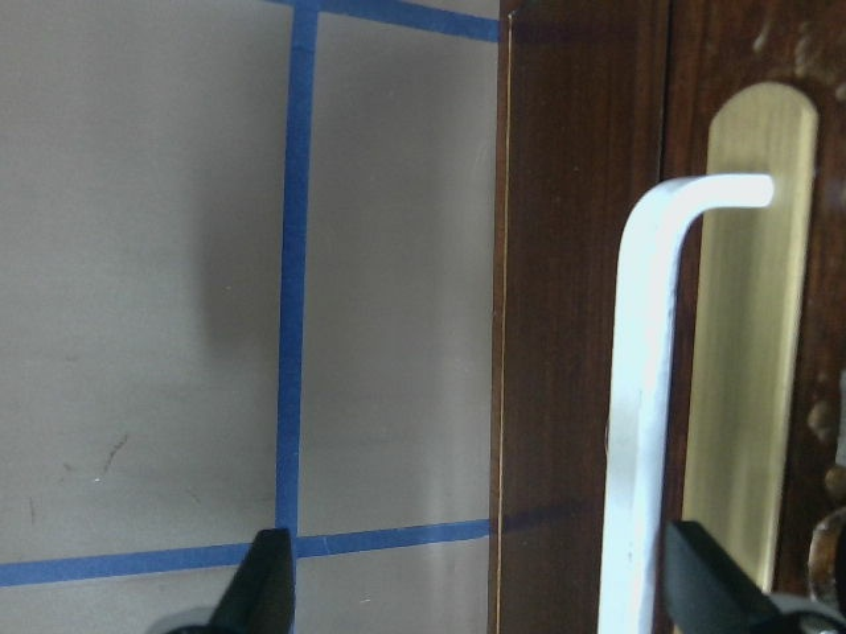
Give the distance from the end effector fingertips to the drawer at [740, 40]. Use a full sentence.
The gap from the gripper tips to the drawer at [740, 40] is around 14.2 cm.
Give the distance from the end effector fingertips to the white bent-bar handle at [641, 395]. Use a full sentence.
The gap from the gripper tips to the white bent-bar handle at [641, 395] is around 5.7 cm.
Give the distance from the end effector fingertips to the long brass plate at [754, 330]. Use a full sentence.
The gap from the gripper tips to the long brass plate at [754, 330] is around 8.7 cm.
